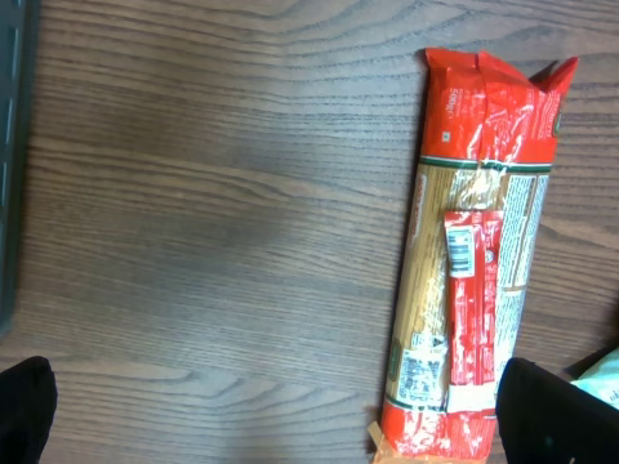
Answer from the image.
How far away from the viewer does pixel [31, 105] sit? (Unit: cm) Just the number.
25.8
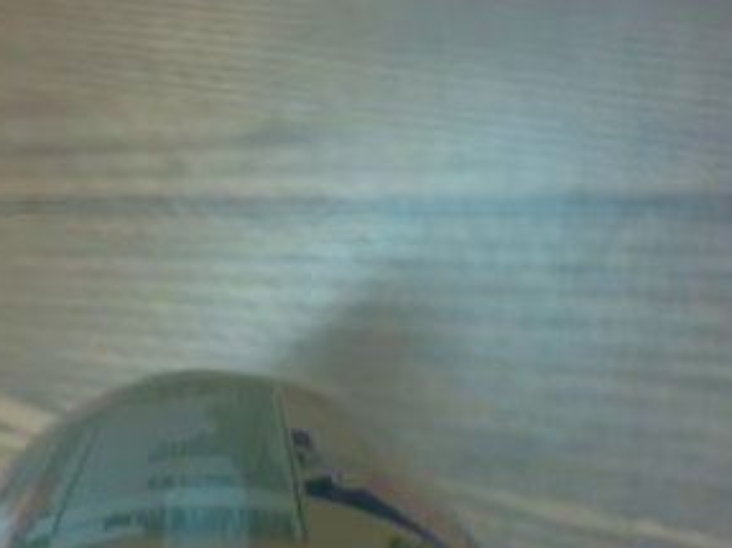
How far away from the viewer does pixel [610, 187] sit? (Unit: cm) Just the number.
31.6
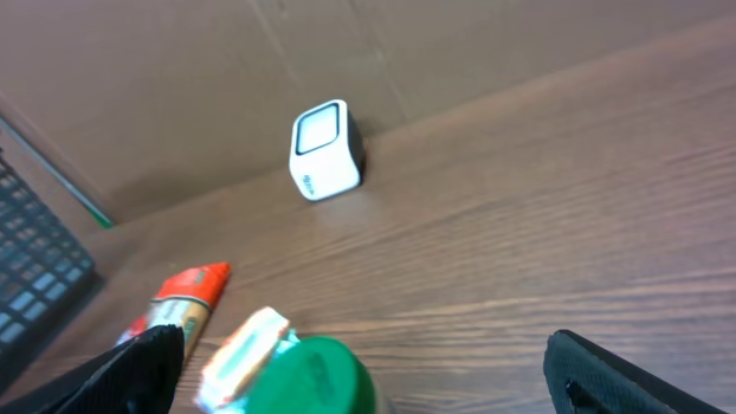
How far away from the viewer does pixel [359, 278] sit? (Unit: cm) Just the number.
37.2
